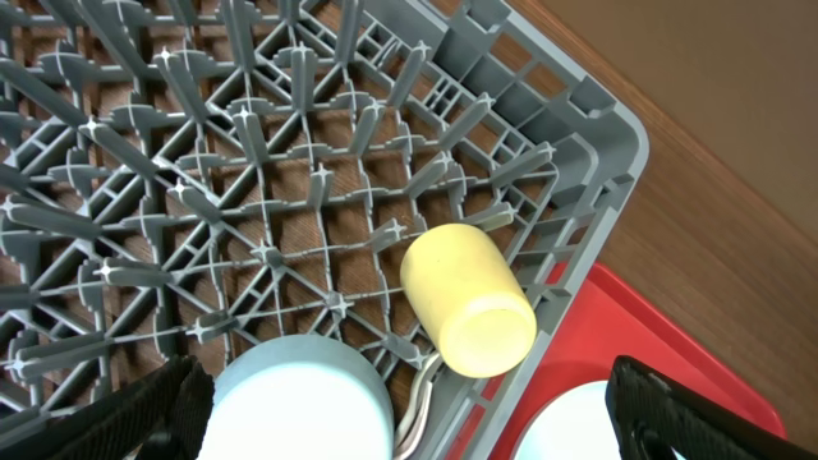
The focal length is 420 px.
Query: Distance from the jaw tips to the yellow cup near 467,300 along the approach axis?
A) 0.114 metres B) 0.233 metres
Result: A) 0.114 metres
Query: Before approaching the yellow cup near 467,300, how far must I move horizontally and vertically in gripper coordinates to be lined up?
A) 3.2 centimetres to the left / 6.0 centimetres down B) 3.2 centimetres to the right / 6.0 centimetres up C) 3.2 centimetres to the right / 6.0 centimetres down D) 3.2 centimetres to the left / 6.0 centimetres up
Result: C) 3.2 centimetres to the right / 6.0 centimetres down
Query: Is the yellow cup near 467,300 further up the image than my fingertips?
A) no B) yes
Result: B) yes
